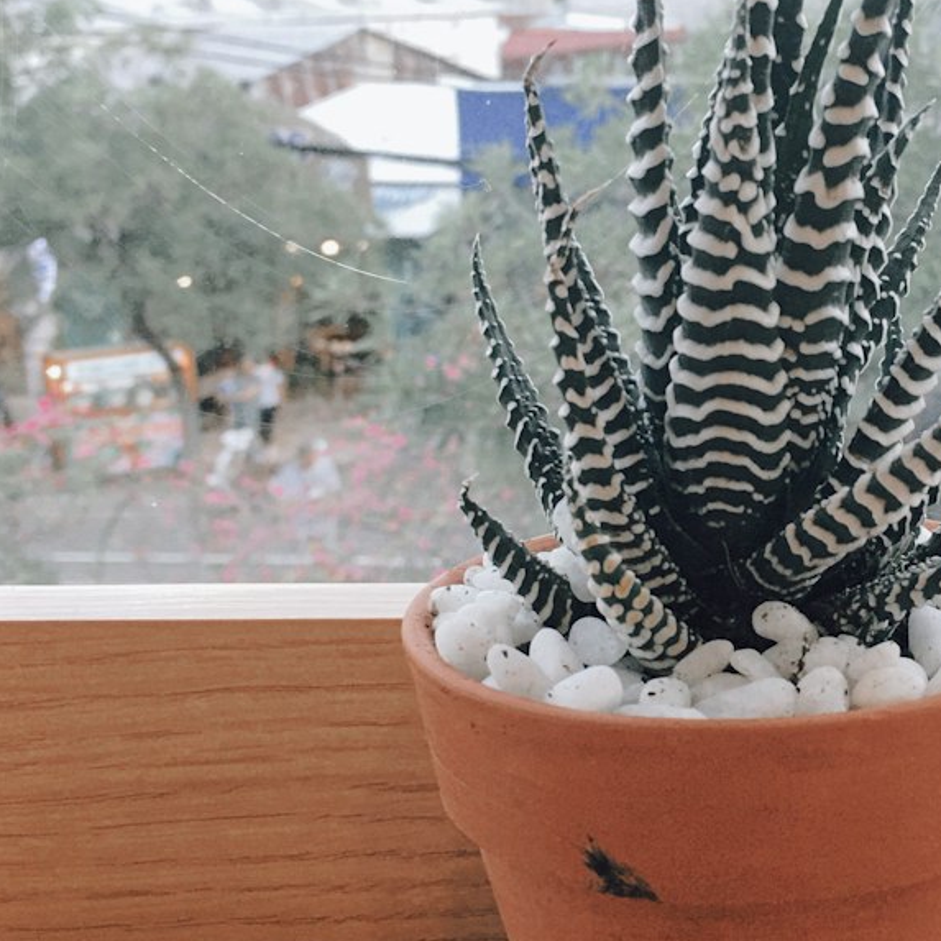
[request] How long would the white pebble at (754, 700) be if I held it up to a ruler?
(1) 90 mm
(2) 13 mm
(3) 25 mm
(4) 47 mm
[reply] 2
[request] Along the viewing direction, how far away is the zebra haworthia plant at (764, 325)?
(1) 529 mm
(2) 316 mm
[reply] 2
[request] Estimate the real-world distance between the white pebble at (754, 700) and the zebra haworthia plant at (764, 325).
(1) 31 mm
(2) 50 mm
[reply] 2
